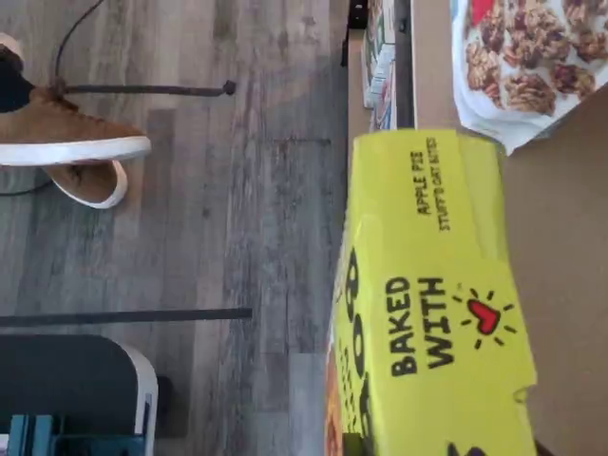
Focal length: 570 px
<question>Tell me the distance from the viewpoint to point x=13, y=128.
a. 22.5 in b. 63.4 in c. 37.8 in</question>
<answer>c</answer>
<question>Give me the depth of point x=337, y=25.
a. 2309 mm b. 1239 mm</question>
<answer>b</answer>
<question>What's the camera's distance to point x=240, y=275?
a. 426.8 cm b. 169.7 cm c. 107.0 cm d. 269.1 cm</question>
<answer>c</answer>
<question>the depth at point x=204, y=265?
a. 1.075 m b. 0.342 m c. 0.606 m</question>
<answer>a</answer>
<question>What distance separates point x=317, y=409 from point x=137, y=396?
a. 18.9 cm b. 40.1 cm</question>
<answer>b</answer>
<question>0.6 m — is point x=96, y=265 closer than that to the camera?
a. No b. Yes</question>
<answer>a</answer>
